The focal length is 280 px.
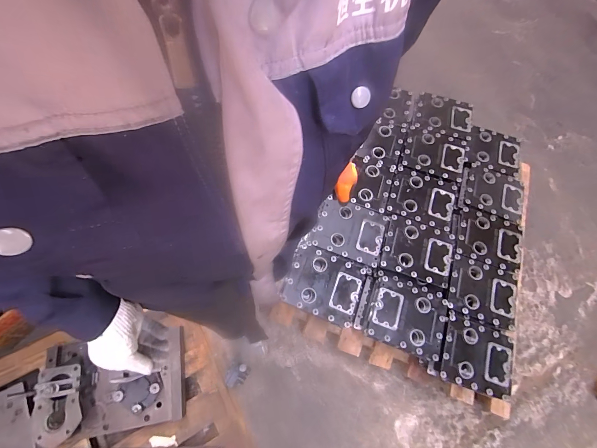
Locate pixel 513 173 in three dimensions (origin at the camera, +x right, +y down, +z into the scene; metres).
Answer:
(0.953, -0.224, 1.240)

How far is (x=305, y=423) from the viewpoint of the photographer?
42.55 inches

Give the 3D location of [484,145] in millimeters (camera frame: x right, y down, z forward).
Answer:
(876, -368, 1318)

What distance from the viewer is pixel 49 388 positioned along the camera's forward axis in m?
0.820

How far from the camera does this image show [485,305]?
3.291 ft

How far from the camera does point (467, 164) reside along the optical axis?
4.182 feet

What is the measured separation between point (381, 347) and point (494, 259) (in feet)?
1.821

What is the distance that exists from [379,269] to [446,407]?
0.641 m

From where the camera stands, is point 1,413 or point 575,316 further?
point 575,316

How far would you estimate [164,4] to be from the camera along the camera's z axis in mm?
107

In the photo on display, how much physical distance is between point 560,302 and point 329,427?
1165mm

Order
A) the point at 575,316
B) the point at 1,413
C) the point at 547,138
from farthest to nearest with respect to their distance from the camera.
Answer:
1. the point at 547,138
2. the point at 575,316
3. the point at 1,413

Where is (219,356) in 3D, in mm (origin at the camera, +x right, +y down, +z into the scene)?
(-303, 507, 1067)

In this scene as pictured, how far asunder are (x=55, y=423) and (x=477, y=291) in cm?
142.5

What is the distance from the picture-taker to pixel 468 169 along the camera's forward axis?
1258mm

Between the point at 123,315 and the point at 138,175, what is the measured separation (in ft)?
1.106

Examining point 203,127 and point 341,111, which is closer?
point 203,127

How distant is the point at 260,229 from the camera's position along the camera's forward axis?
0.683ft

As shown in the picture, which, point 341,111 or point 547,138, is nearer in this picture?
point 341,111

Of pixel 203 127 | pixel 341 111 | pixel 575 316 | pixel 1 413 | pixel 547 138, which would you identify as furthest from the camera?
pixel 547 138

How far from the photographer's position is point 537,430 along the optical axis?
108.0 centimetres

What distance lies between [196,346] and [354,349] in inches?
23.20

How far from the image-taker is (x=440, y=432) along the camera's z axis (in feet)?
3.578
